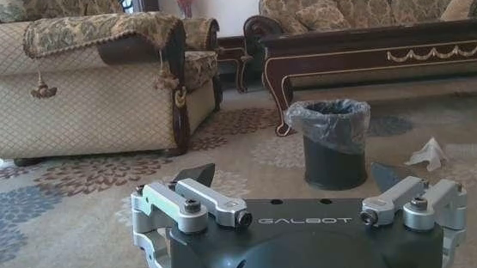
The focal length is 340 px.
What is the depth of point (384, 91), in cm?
265.2
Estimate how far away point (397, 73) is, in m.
2.903
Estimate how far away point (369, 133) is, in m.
1.714
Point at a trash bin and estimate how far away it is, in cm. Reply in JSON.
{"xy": [333, 126], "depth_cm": 111.9}
